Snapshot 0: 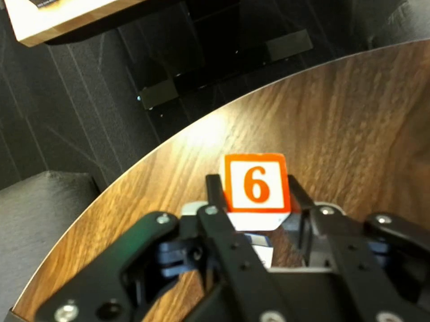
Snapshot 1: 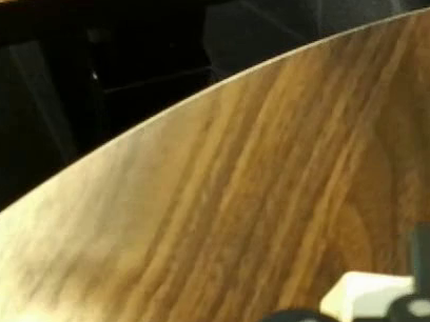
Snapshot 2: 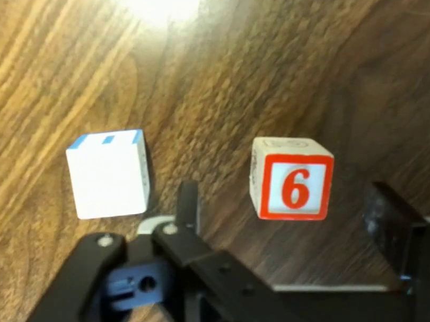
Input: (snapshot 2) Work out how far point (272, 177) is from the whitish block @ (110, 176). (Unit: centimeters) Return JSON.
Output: {"value_cm": 6.7}
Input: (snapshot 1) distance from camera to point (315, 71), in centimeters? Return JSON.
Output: {"value_cm": 24.4}
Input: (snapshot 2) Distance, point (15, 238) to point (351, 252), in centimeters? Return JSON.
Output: {"value_cm": 17.7}
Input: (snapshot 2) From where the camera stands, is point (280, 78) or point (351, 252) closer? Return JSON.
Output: {"value": "point (280, 78)"}
